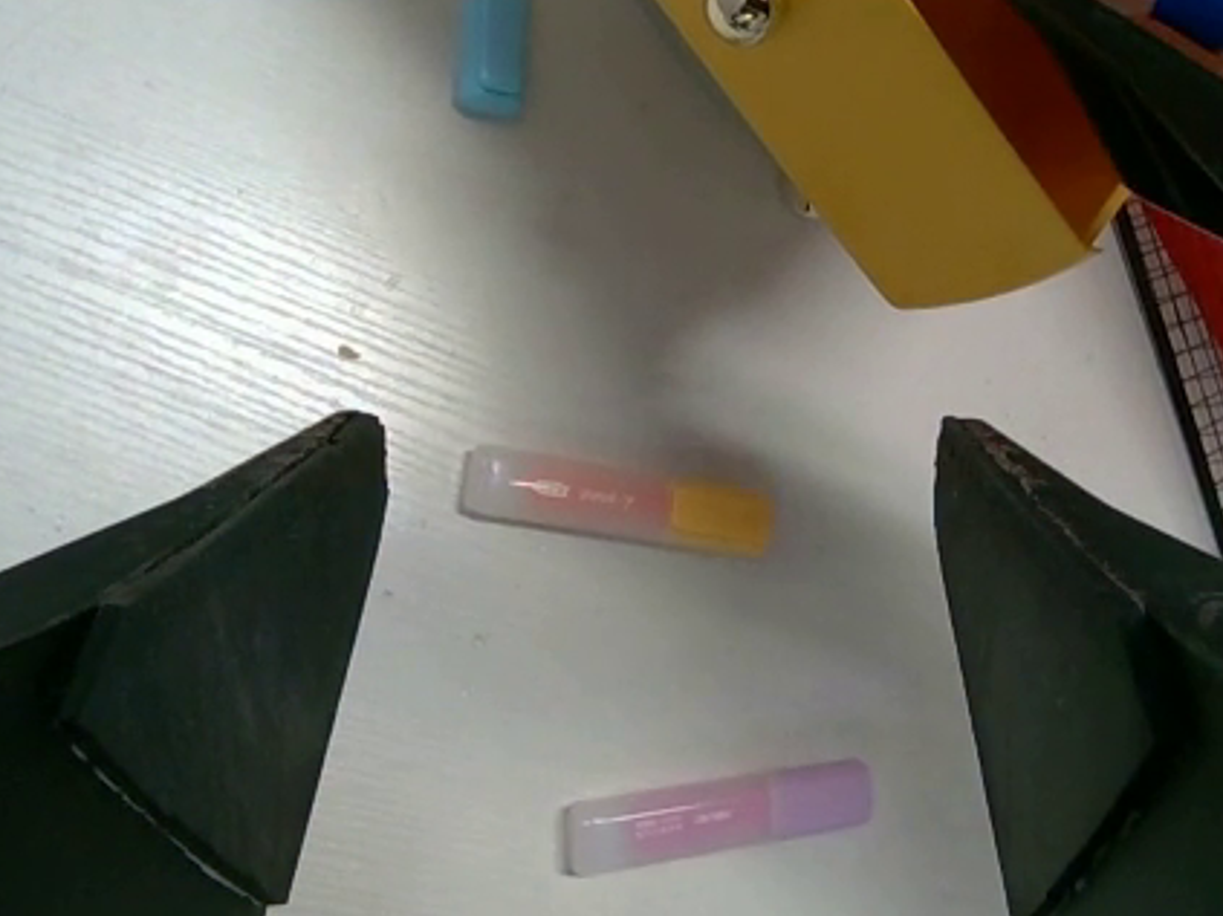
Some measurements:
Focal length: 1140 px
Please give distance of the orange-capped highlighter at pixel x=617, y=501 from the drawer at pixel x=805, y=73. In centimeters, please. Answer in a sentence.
Going straight from the orange-capped highlighter at pixel x=617, y=501 to the drawer at pixel x=805, y=73 covers 16.7 cm.
